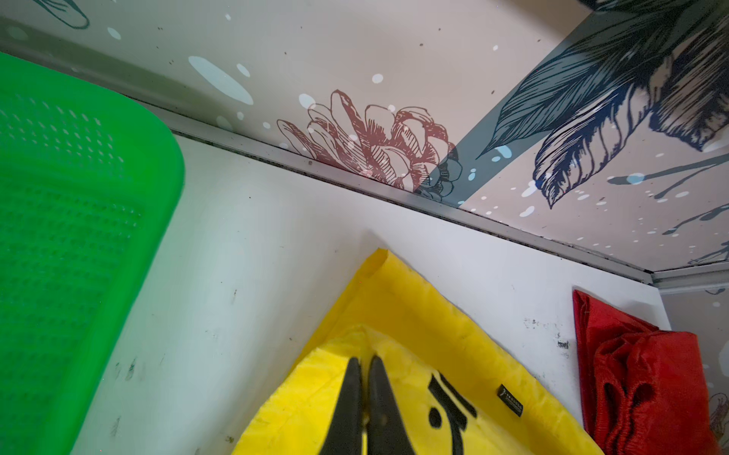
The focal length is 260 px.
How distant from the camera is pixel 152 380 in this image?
0.700 ft

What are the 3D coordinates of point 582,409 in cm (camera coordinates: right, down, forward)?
(31.7, 25.4, 36.9)

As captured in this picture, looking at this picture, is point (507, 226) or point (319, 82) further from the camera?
point (507, 226)

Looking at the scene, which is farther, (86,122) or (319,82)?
(319,82)

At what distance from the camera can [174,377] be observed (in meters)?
0.22

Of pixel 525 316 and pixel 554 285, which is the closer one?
pixel 525 316

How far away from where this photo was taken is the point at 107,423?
7.72 inches

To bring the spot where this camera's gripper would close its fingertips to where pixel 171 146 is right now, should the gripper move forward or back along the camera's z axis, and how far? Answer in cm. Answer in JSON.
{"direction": "forward", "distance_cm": 9.3}

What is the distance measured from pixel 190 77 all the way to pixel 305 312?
0.27m

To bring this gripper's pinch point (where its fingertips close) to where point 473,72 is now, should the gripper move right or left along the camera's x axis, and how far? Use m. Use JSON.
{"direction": "right", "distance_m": 0.108}

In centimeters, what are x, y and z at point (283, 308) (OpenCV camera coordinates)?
(-8.3, 8.5, 26.9)

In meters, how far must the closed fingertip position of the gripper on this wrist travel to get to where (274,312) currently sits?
0.20

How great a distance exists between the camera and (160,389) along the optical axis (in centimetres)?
21.3

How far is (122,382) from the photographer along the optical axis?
0.21m

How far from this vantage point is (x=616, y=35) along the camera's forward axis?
0.685ft

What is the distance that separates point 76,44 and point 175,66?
0.09 m

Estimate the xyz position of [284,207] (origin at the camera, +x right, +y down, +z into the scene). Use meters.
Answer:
(-0.094, -0.016, 0.304)

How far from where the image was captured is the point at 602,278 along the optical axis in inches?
19.29

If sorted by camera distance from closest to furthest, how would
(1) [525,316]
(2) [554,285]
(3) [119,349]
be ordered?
(3) [119,349]
(1) [525,316]
(2) [554,285]

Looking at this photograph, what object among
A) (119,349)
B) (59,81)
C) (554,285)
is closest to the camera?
(59,81)

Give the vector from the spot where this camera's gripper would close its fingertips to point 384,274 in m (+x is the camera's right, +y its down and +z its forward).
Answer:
(0.027, 0.009, 0.215)

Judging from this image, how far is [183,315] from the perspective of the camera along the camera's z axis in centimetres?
23.5

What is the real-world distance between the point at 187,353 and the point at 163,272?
0.07 meters

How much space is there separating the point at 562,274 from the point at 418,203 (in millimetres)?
291

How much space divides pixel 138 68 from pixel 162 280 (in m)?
0.21

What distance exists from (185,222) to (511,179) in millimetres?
420

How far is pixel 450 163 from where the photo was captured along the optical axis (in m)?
0.36
